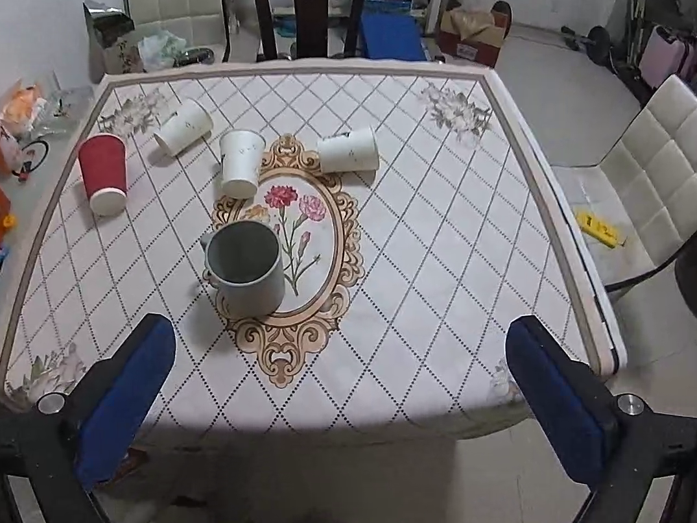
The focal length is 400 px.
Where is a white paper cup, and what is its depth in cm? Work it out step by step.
Location: (184, 134)
Endpoints: (163, 152), (205, 110)
Apparent size = √((205 - 163)² + (152 - 110)²) = 59 px
Real size ≈ 9.9 cm
Distance = focal length · real size / apparent size = 400 · 9.9 / 59 = 67.1 cm
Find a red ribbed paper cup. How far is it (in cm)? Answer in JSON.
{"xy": [104, 173], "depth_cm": 54.4}
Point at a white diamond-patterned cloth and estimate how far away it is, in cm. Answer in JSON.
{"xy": [447, 282], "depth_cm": 52.9}
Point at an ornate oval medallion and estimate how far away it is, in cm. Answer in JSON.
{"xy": [336, 243], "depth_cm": 56.3}
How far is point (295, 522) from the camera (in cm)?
82.6
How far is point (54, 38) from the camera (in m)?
0.890
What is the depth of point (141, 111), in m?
0.735
